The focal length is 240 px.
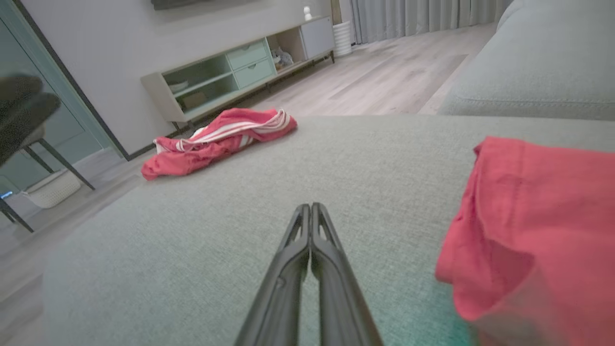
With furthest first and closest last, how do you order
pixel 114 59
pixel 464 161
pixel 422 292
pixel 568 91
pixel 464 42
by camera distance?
pixel 464 42 > pixel 114 59 > pixel 568 91 > pixel 464 161 > pixel 422 292

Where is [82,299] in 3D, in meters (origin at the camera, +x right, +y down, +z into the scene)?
(-0.225, 0.107, 0.226)

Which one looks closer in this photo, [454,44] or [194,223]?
[194,223]

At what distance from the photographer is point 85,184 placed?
169.6cm

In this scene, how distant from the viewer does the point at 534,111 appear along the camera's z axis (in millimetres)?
362

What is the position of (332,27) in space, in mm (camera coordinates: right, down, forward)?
(273, -1859, 2634)

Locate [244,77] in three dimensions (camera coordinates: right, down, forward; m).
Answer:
(-0.547, -0.993, 2.040)

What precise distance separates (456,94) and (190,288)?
540mm

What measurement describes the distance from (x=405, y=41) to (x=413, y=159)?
3299 millimetres

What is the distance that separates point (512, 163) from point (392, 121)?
0.23 meters

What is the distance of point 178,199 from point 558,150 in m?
0.35

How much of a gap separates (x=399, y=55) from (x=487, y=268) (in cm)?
272.1

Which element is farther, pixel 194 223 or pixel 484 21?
pixel 484 21

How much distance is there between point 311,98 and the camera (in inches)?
74.04

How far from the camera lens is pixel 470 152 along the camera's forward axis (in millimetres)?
212

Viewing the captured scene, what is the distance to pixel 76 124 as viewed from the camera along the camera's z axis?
6.842 ft

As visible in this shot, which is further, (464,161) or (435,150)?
(435,150)

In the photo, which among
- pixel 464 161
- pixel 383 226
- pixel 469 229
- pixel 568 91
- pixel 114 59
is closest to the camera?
pixel 469 229

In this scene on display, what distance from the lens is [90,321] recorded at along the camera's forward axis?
201 mm

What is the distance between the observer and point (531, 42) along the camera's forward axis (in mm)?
485

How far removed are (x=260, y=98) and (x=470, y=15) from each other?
2540mm

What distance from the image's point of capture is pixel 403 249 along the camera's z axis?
5.93 inches

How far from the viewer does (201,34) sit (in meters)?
2.00
